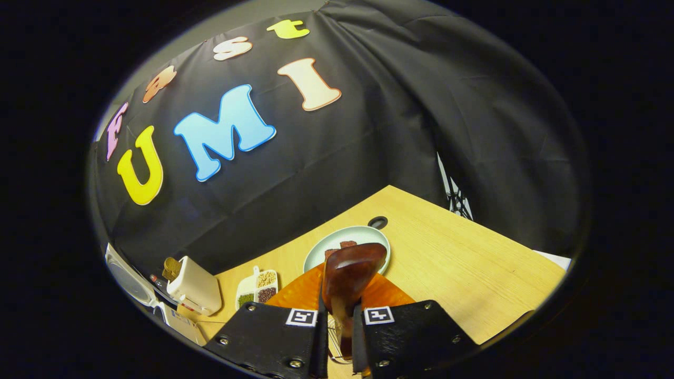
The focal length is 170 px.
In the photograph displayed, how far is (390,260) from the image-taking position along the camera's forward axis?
299mm

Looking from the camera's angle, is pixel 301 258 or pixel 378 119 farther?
pixel 378 119

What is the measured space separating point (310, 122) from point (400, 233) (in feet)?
1.64

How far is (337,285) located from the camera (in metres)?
0.07

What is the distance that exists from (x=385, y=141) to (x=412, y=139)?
0.12 metres

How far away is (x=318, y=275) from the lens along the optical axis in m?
0.12

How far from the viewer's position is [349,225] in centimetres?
46.5

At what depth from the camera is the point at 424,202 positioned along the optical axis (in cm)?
40.7

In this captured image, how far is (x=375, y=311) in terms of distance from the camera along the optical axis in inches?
2.50

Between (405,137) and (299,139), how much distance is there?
0.40 m

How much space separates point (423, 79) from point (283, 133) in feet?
1.94

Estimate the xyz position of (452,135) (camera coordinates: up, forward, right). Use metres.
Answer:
(0.246, 0.502, 0.430)

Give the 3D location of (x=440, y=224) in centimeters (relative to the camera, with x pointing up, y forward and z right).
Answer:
(-7.7, 31.5, 22.0)

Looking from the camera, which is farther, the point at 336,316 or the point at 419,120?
the point at 419,120

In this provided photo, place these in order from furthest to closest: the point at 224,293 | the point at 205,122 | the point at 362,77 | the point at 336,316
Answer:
the point at 362,77 → the point at 205,122 → the point at 224,293 → the point at 336,316

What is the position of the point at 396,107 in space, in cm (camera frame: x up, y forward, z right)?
(38.6, 57.2, 23.3)

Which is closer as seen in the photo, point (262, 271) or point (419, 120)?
point (262, 271)

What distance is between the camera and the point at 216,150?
48.0 cm

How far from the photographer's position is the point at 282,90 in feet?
1.65

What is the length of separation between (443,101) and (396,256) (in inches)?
24.36

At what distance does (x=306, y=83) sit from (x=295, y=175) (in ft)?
1.34

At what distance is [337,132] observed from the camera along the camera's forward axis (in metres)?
0.58

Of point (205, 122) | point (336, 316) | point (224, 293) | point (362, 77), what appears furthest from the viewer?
point (362, 77)
